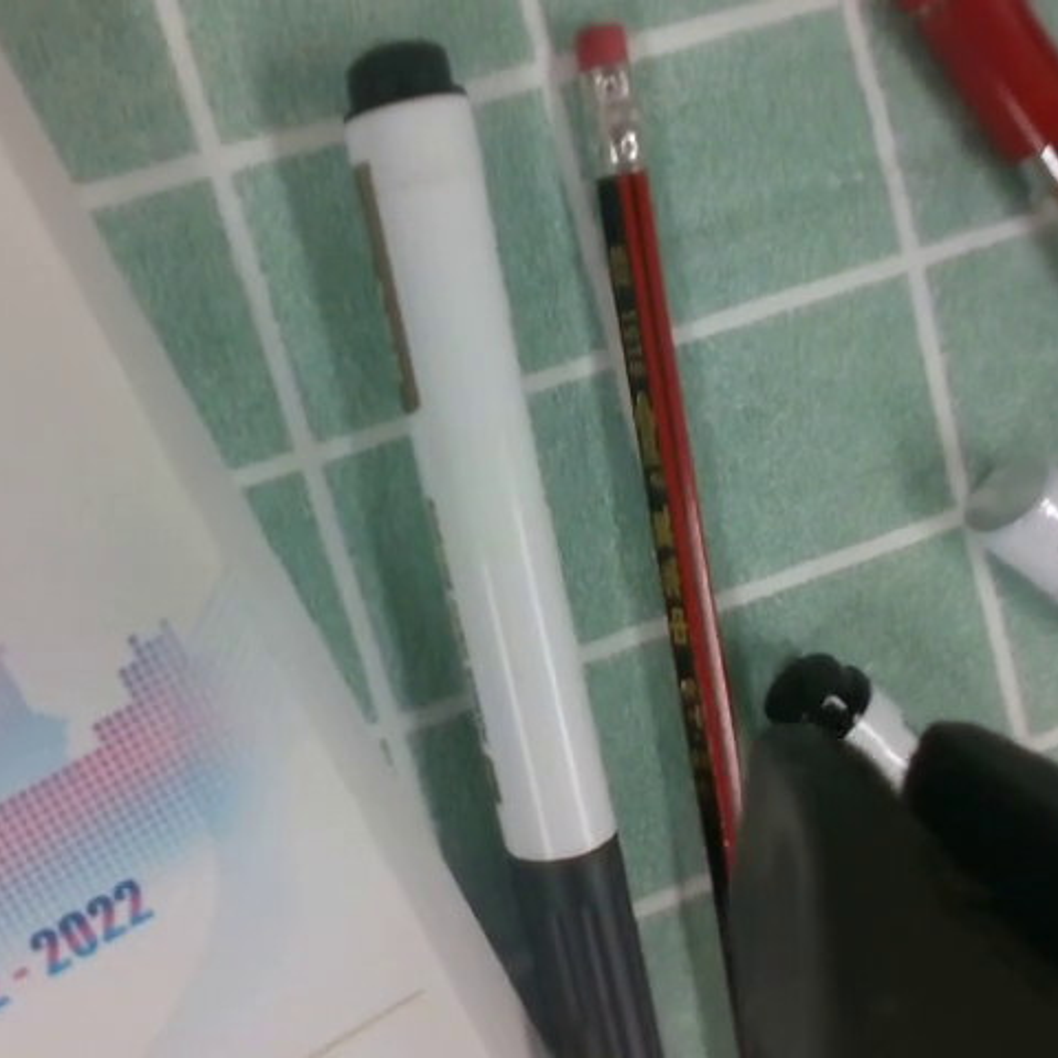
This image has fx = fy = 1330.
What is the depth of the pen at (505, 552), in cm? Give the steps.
True span ~ 1.4 cm
Edges: (445, 565), (557, 542)
Span in pixels = sqrt((557 - 445)**2 + (565 - 542)**2) = 114 px
Depth = focal length * true span / span in pixels = 1330 * 1.4 / 114 = 16.3 cm
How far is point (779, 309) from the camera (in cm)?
18.3
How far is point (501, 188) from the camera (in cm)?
17.3
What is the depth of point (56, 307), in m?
0.15
